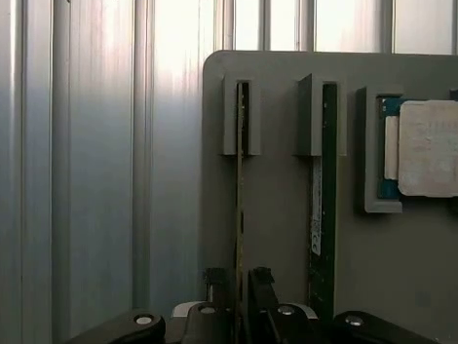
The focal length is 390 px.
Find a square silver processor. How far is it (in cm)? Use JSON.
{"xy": [442, 150], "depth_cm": 17.0}
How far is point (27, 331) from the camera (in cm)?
18.7
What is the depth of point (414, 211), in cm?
18.3
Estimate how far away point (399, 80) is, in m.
0.183
